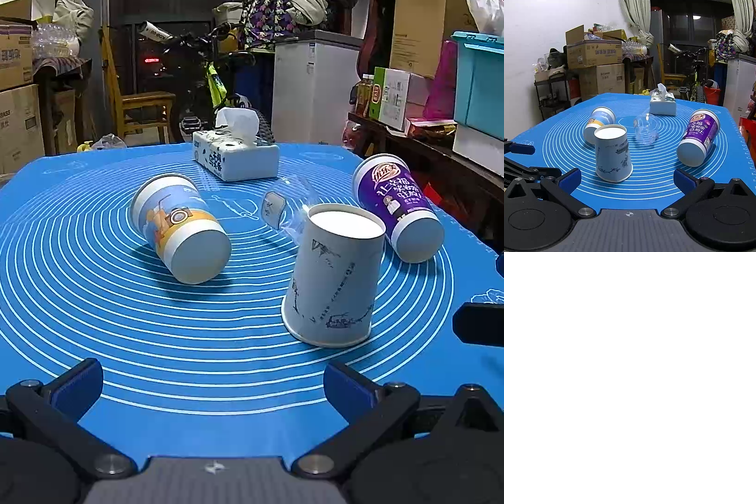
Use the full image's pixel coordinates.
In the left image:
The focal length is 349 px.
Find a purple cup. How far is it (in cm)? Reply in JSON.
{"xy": [398, 208], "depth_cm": 29.1}
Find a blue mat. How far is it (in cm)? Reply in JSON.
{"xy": [75, 302], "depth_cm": 25.1}
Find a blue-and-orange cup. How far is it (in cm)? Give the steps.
Pixel: (180, 235)
Endpoints: (155, 251), (207, 206)
Size in pixels = √((207 - 155)² + (251 - 206)²) = 69 px
Physical size ≈ 5.2 cm
Depth = focal length × physical size / size in pixels = 349 × 5.2 / 69 = 26.3 cm
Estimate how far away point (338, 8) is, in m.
1.505
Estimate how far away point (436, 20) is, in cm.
66.7
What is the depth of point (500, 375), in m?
0.179
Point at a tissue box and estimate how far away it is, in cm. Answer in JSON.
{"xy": [238, 155], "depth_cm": 44.6}
